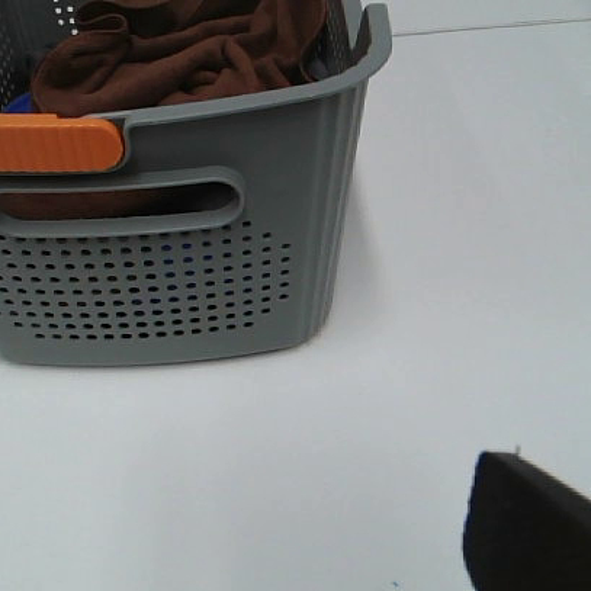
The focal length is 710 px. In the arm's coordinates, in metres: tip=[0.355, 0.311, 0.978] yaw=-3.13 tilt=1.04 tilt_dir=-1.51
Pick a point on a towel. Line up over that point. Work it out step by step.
Towel: at (179, 58)
Where the gripper would land: below the picture
Offset right in the picture ≈ -0.022 m
Offset up in the picture ≈ 0.357 m
Picture right, in the arm's axes = (cos(yaw), sin(yaw)) = (cos(-3.13), sin(-3.13)) = (-1.000, -0.012)
Picture up, in the arm's axes = (-sin(yaw), cos(yaw)) = (0.012, -1.000)
Move = offset right * picture right + offset up * picture up = -0.022 * (-1.000, -0.012) + 0.357 * (0.012, -1.000) = (0.026, -0.357) m
Goal = tip + move = (0.355, 0.311) + (0.026, -0.357) = (0.381, -0.046) m
Distance to move = sqrt(0.026^2 + (-0.357)^2) = 0.358 m
Already lined up (within 0.02 m)? 0.358 >= 0.02, so no
